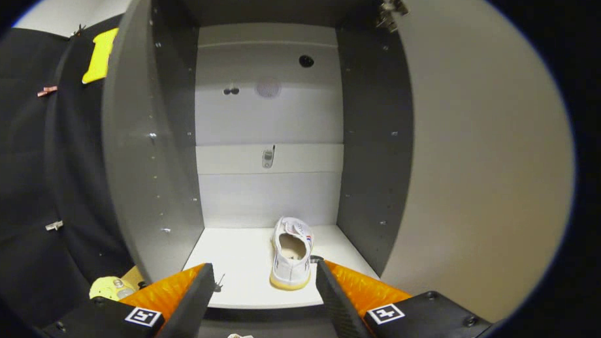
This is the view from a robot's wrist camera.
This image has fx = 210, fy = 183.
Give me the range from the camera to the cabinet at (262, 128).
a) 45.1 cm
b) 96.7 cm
a)
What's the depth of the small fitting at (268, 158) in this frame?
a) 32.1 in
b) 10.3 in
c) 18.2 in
c)
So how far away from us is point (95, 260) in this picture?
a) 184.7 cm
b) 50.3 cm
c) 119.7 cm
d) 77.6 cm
b)
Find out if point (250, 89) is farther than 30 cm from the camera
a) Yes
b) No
a)
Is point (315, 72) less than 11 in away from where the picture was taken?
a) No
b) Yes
a)
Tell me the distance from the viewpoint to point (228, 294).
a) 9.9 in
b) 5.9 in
a)
